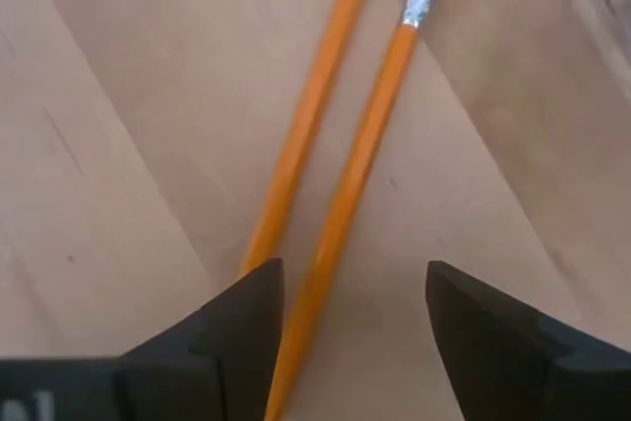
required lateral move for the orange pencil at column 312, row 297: left
